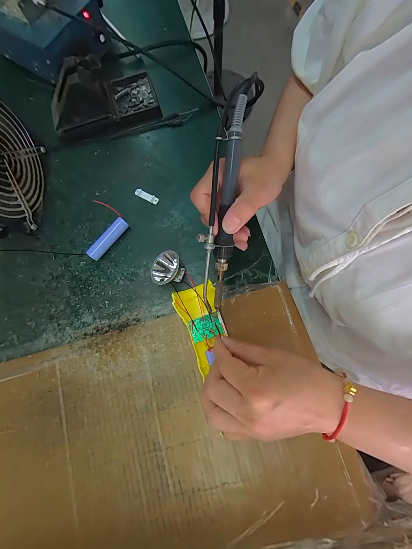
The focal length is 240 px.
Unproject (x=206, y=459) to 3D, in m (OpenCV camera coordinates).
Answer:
(0.000, 0.201, 0.260)

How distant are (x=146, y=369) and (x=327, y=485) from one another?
22.5 cm

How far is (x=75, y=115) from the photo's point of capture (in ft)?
1.039

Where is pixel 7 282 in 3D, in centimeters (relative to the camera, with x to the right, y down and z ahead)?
(-25.9, 1.0, 30.3)

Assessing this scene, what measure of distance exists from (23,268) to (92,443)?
0.230 m

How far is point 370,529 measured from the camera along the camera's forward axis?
0.777 ft

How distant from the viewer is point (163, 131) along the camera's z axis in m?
0.353

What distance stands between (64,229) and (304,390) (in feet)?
1.106

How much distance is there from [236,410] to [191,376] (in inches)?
3.77

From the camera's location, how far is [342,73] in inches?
7.36

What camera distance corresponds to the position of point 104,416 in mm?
268

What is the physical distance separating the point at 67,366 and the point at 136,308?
4.02 inches

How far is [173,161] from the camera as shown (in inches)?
13.52

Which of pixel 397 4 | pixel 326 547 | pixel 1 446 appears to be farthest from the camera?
pixel 1 446

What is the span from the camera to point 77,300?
30.2 centimetres

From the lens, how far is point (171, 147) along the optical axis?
0.348 m

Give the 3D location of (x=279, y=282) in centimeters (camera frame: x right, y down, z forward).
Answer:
(9.2, 1.0, 30.1)

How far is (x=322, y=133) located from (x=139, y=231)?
9.27 inches

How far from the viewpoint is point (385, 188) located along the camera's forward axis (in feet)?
0.582

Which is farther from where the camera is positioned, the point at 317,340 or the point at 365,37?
the point at 317,340

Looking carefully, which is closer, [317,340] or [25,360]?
[25,360]

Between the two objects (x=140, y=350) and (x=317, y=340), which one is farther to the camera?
(x=317, y=340)

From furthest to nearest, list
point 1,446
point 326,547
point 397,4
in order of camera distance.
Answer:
point 1,446 → point 326,547 → point 397,4
